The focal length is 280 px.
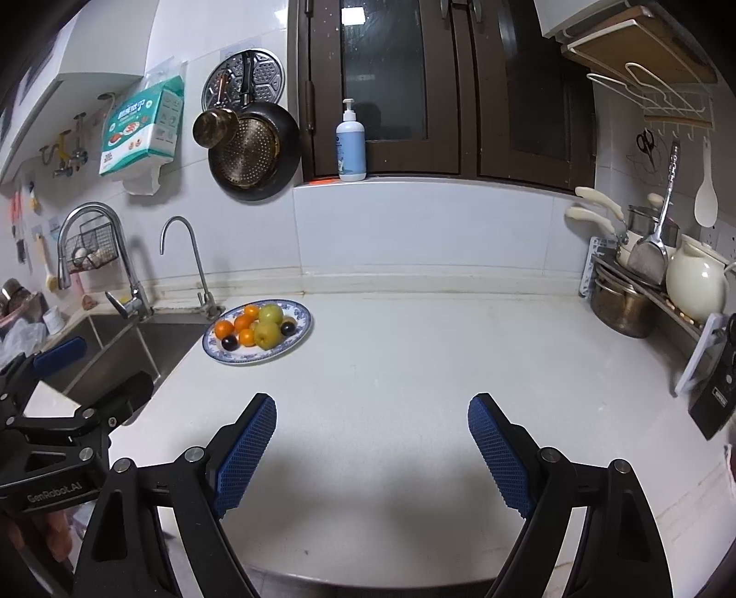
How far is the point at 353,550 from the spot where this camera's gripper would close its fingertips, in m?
0.184

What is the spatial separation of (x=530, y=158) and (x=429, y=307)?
44.7 centimetres

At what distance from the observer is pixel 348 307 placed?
0.589 metres

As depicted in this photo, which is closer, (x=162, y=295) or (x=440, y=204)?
(x=440, y=204)

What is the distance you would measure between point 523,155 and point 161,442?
88.0 cm

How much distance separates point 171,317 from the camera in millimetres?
612

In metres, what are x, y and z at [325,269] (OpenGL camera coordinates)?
(-0.108, 0.107, -0.640)

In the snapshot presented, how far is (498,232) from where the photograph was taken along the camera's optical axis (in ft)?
1.857

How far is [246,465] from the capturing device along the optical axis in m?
0.080

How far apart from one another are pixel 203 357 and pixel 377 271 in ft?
1.332

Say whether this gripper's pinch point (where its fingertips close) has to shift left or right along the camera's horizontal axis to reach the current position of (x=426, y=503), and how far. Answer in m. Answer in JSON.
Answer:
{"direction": "right", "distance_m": 0.052}

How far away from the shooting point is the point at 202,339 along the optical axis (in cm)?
49.3

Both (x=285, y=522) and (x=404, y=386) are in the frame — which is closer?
(x=285, y=522)

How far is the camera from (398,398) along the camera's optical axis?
364 mm

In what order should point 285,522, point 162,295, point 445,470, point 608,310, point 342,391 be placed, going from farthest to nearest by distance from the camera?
point 162,295 → point 608,310 → point 342,391 → point 445,470 → point 285,522

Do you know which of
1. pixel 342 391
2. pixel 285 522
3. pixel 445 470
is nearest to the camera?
pixel 285 522

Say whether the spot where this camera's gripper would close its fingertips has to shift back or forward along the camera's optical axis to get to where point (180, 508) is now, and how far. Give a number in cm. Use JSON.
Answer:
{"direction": "back", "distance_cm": 8.2}

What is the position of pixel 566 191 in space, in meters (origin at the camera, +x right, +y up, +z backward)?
(0.494, 0.319, -0.548)

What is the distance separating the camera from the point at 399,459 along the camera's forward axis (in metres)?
0.282

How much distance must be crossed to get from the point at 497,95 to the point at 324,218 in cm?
50.4

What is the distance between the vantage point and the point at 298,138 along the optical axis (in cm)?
48.1

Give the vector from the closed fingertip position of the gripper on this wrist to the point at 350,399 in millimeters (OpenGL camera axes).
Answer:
(-30, -73, -236)

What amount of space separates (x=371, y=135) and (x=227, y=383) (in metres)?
0.577

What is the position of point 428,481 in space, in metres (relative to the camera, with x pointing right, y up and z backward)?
(0.058, -0.170, -0.253)

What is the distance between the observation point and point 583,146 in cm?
47.6

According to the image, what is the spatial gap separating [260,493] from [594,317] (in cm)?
71.5
